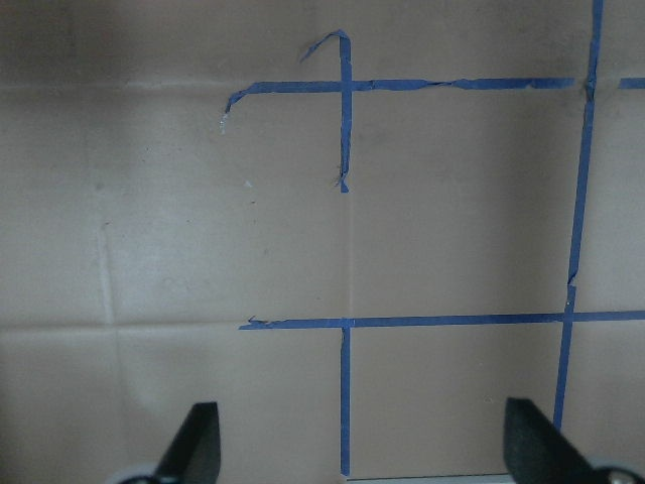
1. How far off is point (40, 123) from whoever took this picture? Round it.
0.45 m
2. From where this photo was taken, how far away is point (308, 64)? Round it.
0.44 m
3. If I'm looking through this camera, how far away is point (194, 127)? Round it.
0.45 m
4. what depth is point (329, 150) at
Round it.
0.46 m
